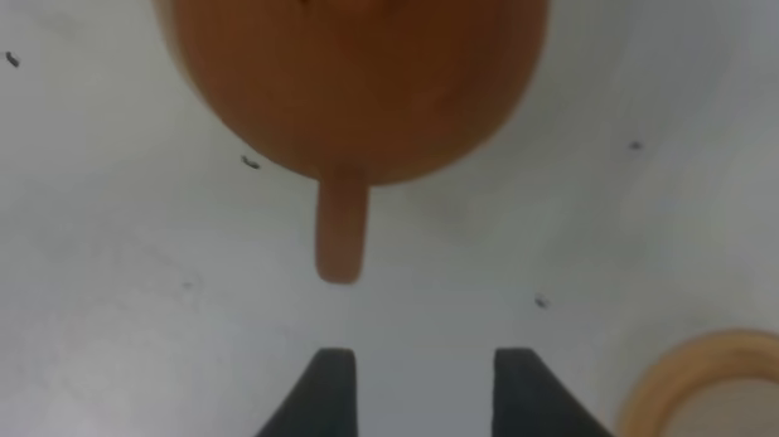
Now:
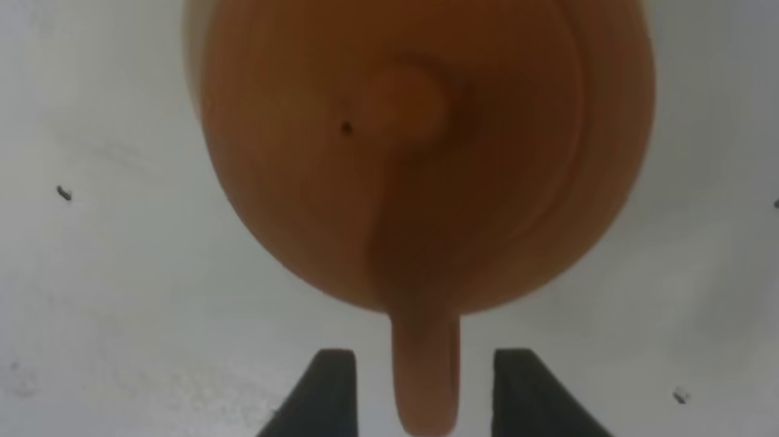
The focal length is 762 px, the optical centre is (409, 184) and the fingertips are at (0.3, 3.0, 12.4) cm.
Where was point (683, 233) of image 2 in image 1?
[558, 157]
